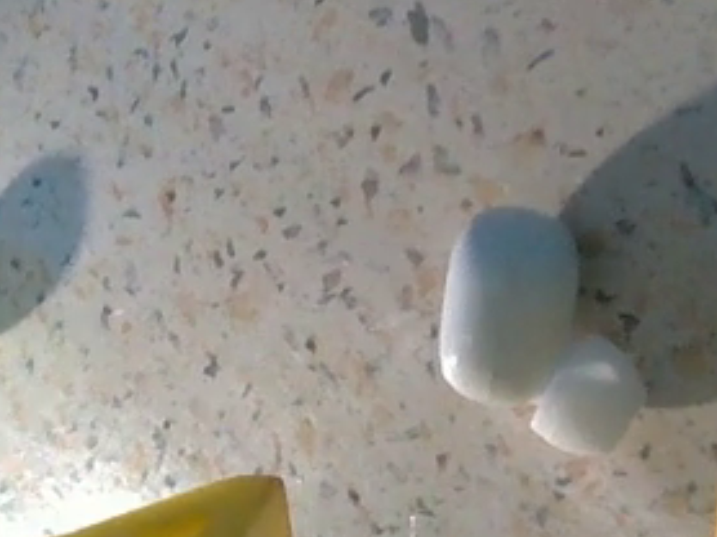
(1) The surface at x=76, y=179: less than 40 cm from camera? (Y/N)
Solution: Y
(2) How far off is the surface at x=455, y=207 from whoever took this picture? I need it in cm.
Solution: about 12.1 cm
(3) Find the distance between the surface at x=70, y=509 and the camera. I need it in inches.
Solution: about 7.0 in
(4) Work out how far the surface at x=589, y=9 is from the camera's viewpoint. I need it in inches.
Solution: about 4.2 in
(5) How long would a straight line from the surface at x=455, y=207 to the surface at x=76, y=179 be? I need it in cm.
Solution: about 7.3 cm
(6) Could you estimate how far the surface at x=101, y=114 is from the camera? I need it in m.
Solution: about 0.161 m
